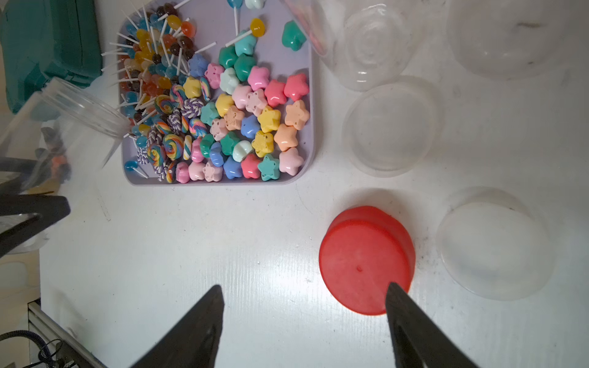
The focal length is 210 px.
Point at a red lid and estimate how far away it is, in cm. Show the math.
Pixel: (359, 254)
Endpoints: (331, 293), (402, 225)
Apparent span = sqrt((402 - 331)^2 + (293 - 225)^2) = 98 px
True span ≈ 7.2 cm
Distance from the camera = focal length * true span / apparent span = 210 * 7.2 / 98 = 15.4 cm
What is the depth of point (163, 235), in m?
0.290
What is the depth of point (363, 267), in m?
0.145
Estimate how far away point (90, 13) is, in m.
0.342
